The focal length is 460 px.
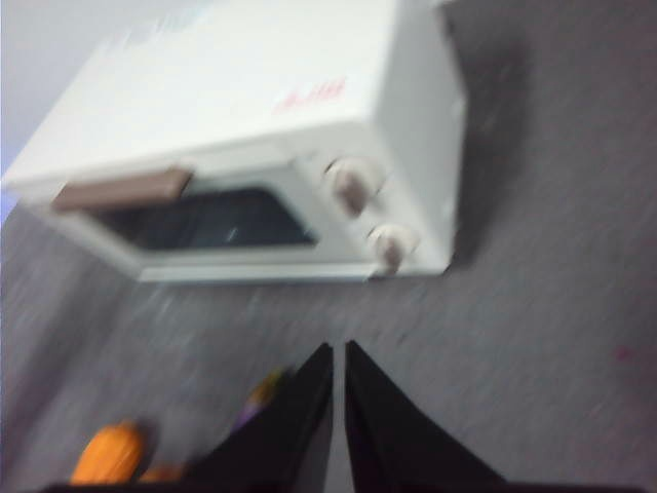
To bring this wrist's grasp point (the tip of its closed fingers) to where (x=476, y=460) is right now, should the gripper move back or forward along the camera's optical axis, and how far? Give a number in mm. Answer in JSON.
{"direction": "back", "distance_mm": 53}

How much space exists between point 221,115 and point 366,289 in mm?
209

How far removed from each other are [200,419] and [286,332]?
0.367ft

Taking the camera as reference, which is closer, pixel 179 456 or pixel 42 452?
pixel 179 456

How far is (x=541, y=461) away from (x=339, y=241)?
20.9cm

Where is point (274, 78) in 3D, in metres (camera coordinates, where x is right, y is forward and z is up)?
(-0.041, 0.305, 0.109)

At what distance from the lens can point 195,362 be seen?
47.3 cm

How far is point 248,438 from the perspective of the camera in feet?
0.25

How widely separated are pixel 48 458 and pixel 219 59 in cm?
44.2

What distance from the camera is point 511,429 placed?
1.052 feet

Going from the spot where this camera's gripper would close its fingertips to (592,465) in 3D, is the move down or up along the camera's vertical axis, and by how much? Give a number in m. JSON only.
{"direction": "down", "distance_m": 0.109}

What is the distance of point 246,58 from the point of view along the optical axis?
1.115ft

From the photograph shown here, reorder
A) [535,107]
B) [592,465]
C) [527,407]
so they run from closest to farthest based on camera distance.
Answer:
[592,465], [527,407], [535,107]

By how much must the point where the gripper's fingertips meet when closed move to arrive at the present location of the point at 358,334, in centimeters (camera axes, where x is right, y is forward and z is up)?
(1.9, 28.9, -5.0)

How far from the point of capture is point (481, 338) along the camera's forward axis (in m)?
0.36

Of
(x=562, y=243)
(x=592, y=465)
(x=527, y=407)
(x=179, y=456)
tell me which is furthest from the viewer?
(x=179, y=456)

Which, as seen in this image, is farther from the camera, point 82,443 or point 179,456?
point 82,443

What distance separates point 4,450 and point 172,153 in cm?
44.6

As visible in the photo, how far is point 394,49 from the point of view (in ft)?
0.93

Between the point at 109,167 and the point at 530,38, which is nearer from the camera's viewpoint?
the point at 109,167

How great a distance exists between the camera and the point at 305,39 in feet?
1.05

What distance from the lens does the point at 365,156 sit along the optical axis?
275 mm

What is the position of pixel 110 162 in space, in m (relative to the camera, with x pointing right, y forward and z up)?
(-0.166, 0.341, 0.060)

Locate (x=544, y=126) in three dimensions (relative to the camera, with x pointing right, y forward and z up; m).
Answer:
(0.202, 0.453, 0.115)

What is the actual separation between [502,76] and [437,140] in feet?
0.69

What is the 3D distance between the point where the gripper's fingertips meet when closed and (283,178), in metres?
0.21

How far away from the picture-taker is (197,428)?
1.407ft
